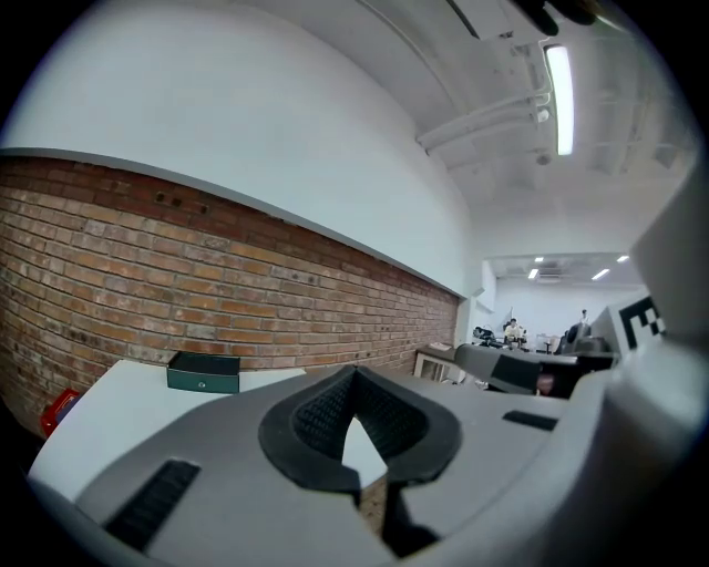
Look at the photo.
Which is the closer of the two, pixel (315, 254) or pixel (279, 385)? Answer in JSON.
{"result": "pixel (279, 385)"}
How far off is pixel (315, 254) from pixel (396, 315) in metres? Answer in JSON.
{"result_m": 0.806}
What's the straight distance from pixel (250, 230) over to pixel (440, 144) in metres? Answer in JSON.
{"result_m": 2.035}
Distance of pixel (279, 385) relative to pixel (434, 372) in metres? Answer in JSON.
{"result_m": 2.385}
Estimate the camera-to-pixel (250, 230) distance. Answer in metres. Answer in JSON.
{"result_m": 0.626}
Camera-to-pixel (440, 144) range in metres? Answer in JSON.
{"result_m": 1.398}
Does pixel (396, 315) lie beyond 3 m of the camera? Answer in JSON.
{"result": false}
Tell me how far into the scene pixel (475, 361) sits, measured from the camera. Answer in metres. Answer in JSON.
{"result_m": 0.108}
